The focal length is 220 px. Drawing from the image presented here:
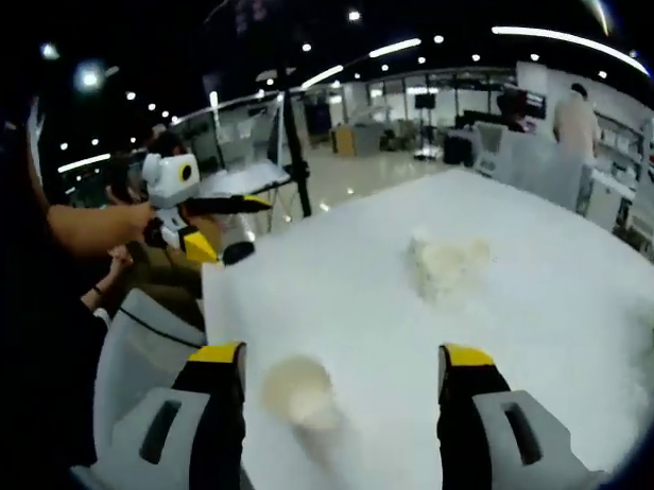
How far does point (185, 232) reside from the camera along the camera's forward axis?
224 millimetres

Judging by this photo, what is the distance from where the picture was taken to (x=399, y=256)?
1.566 ft

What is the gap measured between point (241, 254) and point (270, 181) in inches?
8.48

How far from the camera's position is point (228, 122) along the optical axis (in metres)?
5.479

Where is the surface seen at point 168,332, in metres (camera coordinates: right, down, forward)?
(-0.270, 0.145, 0.288)

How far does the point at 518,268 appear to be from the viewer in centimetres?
35.6

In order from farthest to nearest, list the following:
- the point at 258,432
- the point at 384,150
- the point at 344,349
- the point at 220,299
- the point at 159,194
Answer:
the point at 384,150 > the point at 220,299 > the point at 344,349 > the point at 159,194 > the point at 258,432

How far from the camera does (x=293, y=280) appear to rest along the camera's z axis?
46.7cm

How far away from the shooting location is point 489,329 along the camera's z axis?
0.885 feet

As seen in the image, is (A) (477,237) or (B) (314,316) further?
(A) (477,237)

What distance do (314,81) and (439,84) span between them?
325.3 centimetres

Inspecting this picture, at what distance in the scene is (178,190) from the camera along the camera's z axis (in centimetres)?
25.8

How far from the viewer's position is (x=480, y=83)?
11.107 ft

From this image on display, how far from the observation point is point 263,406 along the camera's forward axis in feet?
0.786

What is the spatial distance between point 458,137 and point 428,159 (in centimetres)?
108.4

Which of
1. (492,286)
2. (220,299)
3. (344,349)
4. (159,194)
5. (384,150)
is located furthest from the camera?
(384,150)

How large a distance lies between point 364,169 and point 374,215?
3914mm

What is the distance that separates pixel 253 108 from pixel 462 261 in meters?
7.082

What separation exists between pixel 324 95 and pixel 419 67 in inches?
104.85

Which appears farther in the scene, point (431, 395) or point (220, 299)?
point (220, 299)

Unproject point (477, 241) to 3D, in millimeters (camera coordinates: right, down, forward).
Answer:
(269, -7, 340)

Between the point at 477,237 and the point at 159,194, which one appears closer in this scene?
the point at 159,194

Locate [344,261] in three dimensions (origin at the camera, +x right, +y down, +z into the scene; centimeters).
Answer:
(3.9, 3.6, 49.6)
